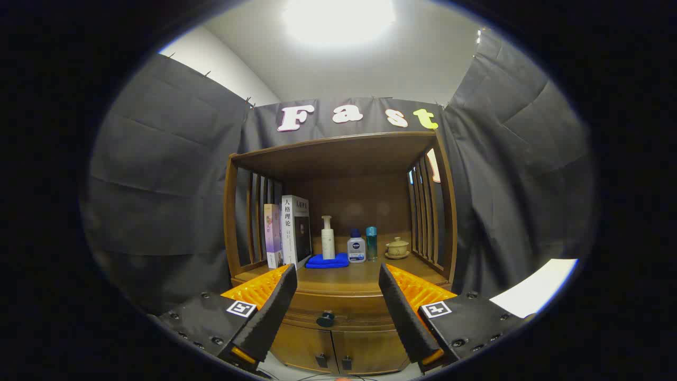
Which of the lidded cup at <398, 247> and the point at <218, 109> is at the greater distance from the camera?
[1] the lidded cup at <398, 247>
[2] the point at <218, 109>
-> 2
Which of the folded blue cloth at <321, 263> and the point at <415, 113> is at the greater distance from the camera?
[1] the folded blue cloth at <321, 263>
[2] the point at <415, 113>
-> 2
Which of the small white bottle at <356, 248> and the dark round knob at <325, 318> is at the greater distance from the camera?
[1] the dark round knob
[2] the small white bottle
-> 2
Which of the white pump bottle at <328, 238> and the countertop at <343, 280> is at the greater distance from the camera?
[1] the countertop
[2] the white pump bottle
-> 2
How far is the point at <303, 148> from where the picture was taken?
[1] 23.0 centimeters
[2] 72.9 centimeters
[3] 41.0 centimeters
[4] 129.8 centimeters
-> 3
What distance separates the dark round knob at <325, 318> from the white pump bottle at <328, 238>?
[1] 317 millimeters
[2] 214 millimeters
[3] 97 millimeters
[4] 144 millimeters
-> 1
